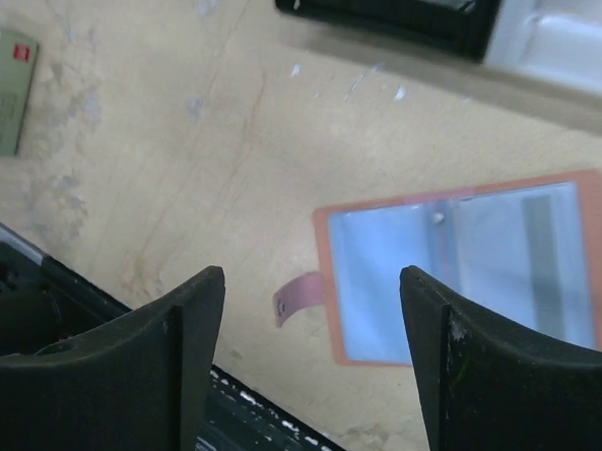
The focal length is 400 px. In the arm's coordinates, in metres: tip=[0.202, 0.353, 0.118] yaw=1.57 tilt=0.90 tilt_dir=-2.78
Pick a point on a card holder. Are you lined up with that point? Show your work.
Card holder: pixel (461, 273)
Going straight down, the gripper lands at: (383, 248)
Offset right in the image ≈ 0.046 m
Offset up in the image ≈ -0.012 m
Image right, in the arm's axes = (cos(yaw), sin(yaw)) = (cos(1.57), sin(1.57)) = (0.001, 1.000)
Image up, in the arm's axes = (-sin(yaw), cos(yaw)) = (-1.000, 0.001)
Move = offset right × image right + offset up × image up = 0.046 × (0.001, 1.000) + (-0.012) × (-1.000, 0.001) = (0.012, 0.046) m
Goal = tip + move = (0.202, 0.353) + (0.012, 0.046) = (0.214, 0.399) m
Length of the move = √(0.012² + 0.046²) = 0.048 m
Lined up (within 0.02 m)? 0.048 ≥ 0.02, so no
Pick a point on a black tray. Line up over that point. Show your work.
Black tray: pixel (390, 9)
Going straight down, the gripper lands at: (383, 248)
Offset right in the image ≈ 0.013 m
Offset up in the image ≈ 0.122 m
Image right, in the arm's axes = (cos(yaw), sin(yaw)) = (cos(1.57), sin(1.57)) = (0.001, 1.000)
Image up, in the arm's axes = (-sin(yaw), cos(yaw)) = (-1.000, 0.001)
Move = offset right × image right + offset up × image up = 0.013 × (0.001, 1.000) + 0.122 × (-1.000, 0.001) = (-0.122, 0.013) m
Goal = tip + move = (0.202, 0.353) + (-0.122, 0.013) = (0.080, 0.366) m
Length of the move = √((-0.122)² + 0.013²) = 0.123 m
Lined up to begin with (within 0.02 m)? 0.123 ≥ 0.02, so no
